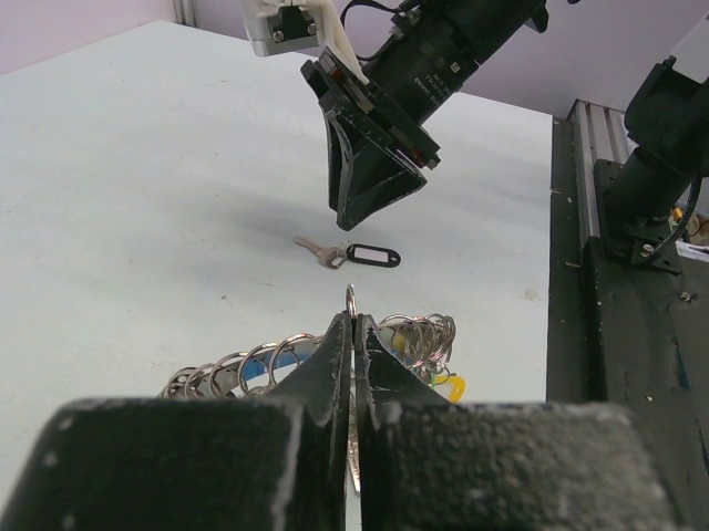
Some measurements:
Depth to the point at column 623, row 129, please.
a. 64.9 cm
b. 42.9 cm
a
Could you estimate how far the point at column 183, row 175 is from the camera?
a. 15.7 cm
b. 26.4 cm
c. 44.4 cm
c
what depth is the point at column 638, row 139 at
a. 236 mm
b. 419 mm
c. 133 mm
b
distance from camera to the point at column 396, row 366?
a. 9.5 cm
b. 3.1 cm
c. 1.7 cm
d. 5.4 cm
a
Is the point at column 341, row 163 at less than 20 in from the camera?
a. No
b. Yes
b
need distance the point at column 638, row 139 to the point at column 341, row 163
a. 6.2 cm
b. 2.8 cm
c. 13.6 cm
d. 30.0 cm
d
